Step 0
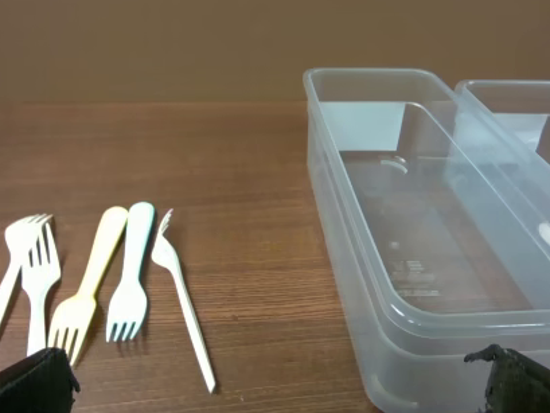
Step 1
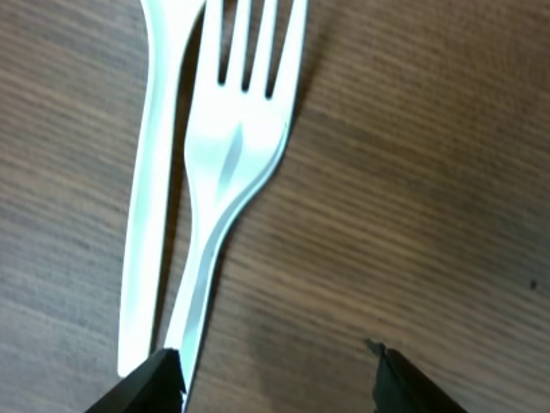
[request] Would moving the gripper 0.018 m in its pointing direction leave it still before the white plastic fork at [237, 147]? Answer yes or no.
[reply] Yes.
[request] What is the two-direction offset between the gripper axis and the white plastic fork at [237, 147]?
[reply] The end effector points straight at the white plastic fork at [237, 147] after shifting 0.011 m left and 0.037 m up.
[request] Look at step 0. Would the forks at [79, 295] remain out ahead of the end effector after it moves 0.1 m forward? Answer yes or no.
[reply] Yes.
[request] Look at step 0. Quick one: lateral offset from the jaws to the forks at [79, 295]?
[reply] In the left-right direction, the forks at [79, 295] is displaced from the claw by 0.144 m left.
